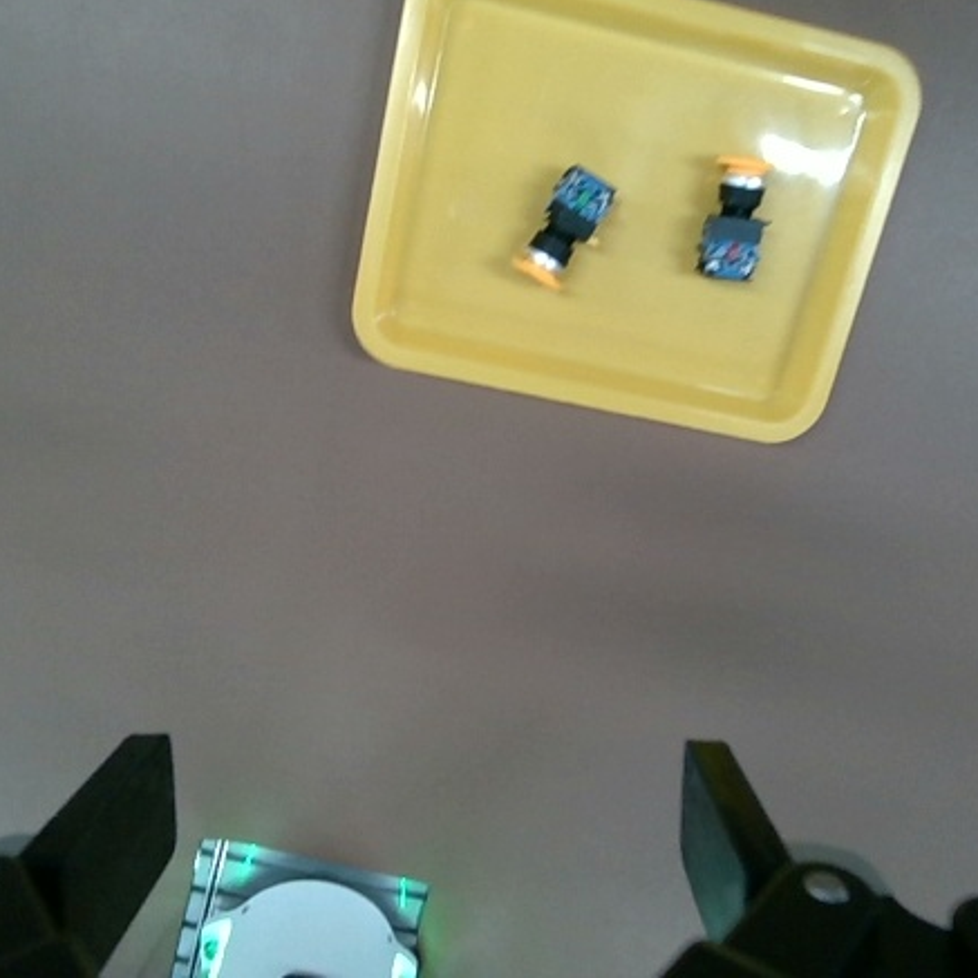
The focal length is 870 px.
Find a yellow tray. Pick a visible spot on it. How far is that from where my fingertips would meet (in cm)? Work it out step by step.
Where the fingertips would meet: at (436, 759), depth ≈ 16.4 cm
Yellow tray: at (535, 66), depth ≈ 56.4 cm
Forward = object depth - fingertip depth = 56.4 - 16.4 = 40.0 cm
Right of the fingertips ≈ 3.8 cm
Down from the fingertips ≈ -30.7 cm
Distance = sqrt(forward^2 + right^2 + down^2) = sqrt(40.0^2 + 3.8^2 + (-30.7)^2) = 50.6 cm
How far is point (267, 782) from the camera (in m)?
0.709
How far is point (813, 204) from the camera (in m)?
0.595
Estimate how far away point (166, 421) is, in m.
0.622
